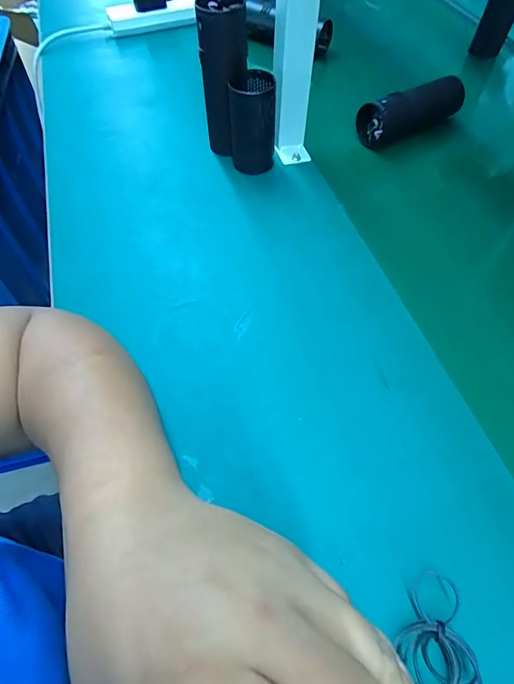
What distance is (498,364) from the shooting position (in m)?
0.73

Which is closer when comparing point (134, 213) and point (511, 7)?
point (134, 213)

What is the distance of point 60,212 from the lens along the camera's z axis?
51.3 centimetres

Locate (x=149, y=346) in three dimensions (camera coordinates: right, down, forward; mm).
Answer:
(-104, 4, 393)

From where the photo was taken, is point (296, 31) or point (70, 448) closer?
point (70, 448)

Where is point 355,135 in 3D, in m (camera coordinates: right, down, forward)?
(0.139, -0.292, 0.573)

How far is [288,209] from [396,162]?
243 mm

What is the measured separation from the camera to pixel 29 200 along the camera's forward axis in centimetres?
74.2

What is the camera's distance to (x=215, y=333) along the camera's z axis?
399mm

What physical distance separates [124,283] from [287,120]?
1.034 ft

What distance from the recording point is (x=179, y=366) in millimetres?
380

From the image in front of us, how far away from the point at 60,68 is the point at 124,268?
487 mm

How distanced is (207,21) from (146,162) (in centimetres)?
18.1

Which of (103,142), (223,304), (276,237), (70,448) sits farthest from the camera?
(103,142)

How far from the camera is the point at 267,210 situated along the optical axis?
0.49 m

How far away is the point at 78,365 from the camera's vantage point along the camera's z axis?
0.25m

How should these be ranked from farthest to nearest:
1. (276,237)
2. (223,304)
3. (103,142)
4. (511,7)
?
(511,7), (103,142), (276,237), (223,304)

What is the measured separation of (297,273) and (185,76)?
0.45 meters

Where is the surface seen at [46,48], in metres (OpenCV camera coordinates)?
(-0.362, -0.506, 0.699)

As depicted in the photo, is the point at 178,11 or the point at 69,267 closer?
the point at 69,267

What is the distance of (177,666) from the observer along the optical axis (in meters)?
0.10

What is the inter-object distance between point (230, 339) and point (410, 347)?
0.567ft

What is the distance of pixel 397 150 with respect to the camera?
0.60 m
